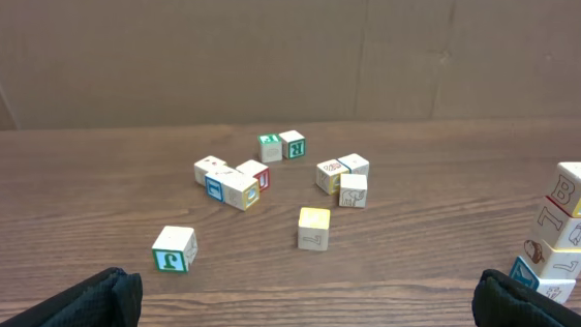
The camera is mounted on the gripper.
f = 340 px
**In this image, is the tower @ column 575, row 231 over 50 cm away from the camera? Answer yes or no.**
No.

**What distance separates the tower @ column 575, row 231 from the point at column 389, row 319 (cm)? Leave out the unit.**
15.4

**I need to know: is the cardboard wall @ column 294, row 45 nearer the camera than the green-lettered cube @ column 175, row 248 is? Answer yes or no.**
No.

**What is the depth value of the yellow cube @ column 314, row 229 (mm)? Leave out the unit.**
323

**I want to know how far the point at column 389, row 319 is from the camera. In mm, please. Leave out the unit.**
269

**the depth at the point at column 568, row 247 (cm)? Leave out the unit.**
24.9

